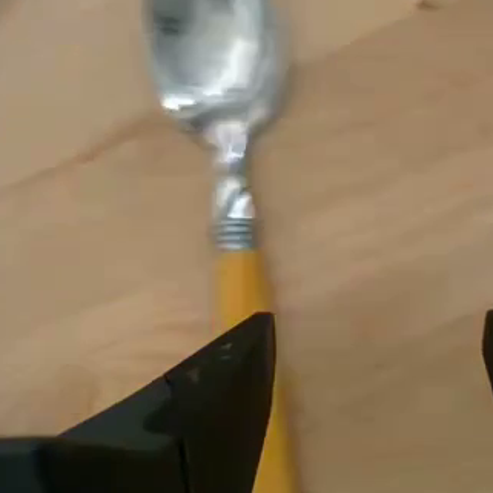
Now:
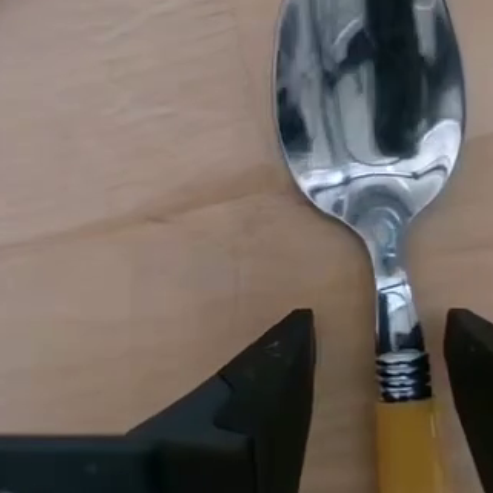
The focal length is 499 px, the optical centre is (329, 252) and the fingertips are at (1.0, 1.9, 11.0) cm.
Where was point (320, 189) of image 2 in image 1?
[178, 110]
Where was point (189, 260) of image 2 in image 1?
[112, 184]
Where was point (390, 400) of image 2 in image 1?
[225, 250]
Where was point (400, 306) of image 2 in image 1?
[235, 188]
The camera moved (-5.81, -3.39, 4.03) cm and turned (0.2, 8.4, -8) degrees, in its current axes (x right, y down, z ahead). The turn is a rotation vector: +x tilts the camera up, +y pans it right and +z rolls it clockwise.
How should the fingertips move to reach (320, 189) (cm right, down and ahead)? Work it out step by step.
Match in image 1: (178, 110)
Lens distortion: small
Without the rotation = (178, 110) rotated by (-0.2, -8.4, 8) degrees = (117, 78)
Parallax in x = 117 - 320 = -203 px
Pixels from centre = 117 - 329 = -212 px
Depth = (focal length × move right - pixels from centre × move ahead) / parallax = (499 × (-5.81) - (-212) × 4.03) / (-203) = (-2899.19 - (-854.36)) / (-203) = -2044.83 / (-203) = 10.1 cm
Right of the camera = (x - centre x) × depth / focal length = (320 - 329) × 10.1 / 499 = -0.2 cm
Down from the camera = (y - centre y) × depth / focal length = (189 - 252) × 10.1 / 499 = -1.3 cm
From the fingertips = (right, down, depth) - fingertips = (-0.2, -1.3, 10.1) - (1.0, 1.9, 11.0) = (-1.2, -3.2, -0.9) cm
Is that point where the fingertips would close? no
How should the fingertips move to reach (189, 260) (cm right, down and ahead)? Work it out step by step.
Match in image 1: (112, 184)
Lens distortion: small
Without the rotation = (112, 184) rotated by (-0.2, -8.4, 8) degrees = (32, 143)
Parallax in x = 32 - 189 = -157 px
Pixels from centre = 32 - 329 = -297 px
Depth = (focal length × move right - pixels from centre × move ahead) / parallax = (499 × (-5.81) - (-297) × 4.03) / (-157) = (-2899.19 - (-1196.91)) / (-157) = -1702.28 / (-157) = 10.8 cm
Right of the camera = (x - centre x) × depth / focal length = (189 - 329) × 10.8 / 499 = -3.0 cm
Down from the camera = (y - centre y) × depth / focal length = (260 - 252) × 10.8 / 499 = 0.2 cm
From the fingertips = (right, down, depth) - fingertips = (-3.0, 0.2, 10.8) - (1.0, 1.9, 11.0) = (-4.0, -1.7, -0.2) cm
Is that point where the fingertips would close? maybe
